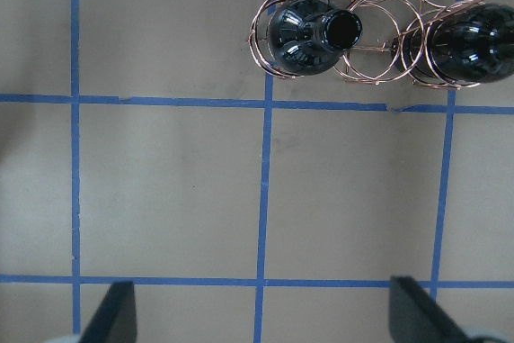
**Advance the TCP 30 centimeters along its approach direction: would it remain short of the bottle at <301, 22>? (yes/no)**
no

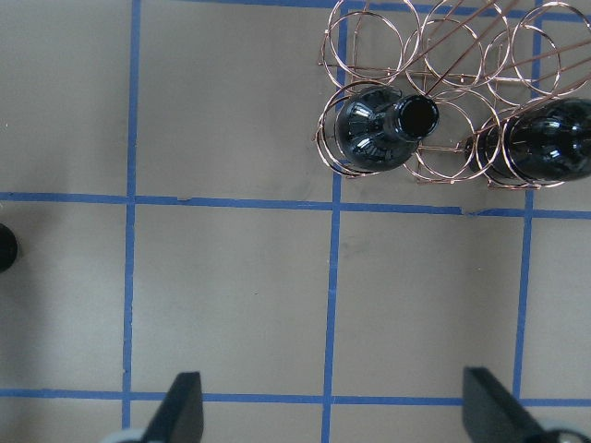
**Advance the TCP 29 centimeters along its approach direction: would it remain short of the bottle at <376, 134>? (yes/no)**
no

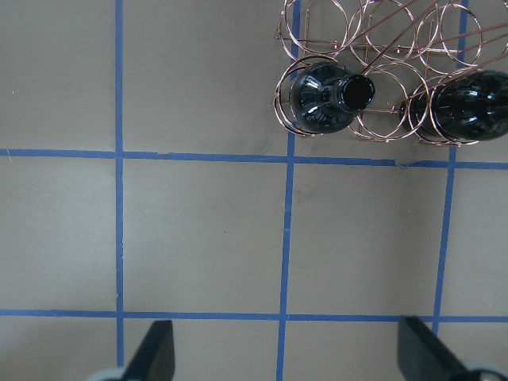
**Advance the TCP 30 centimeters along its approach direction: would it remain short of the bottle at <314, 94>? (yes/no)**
no

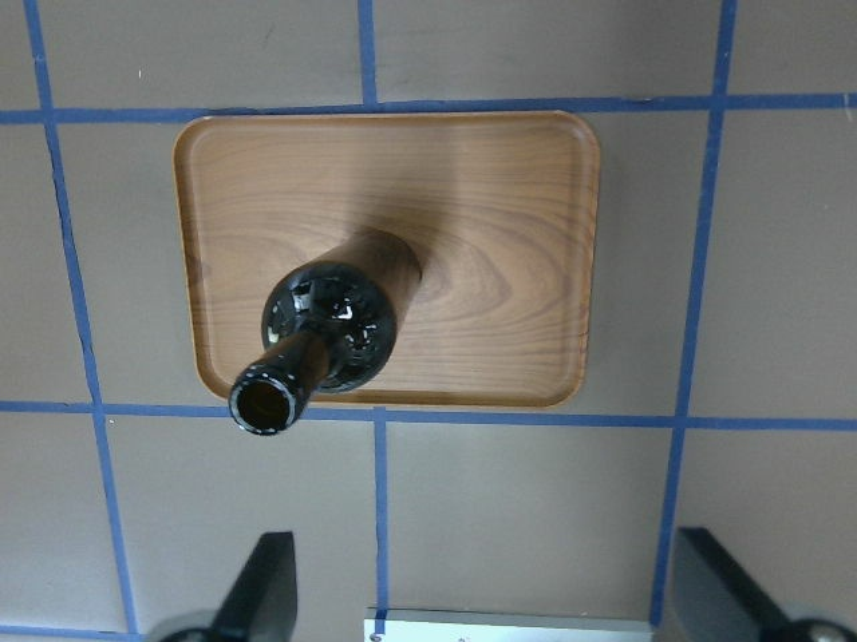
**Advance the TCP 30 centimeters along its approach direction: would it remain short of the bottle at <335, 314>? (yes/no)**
no

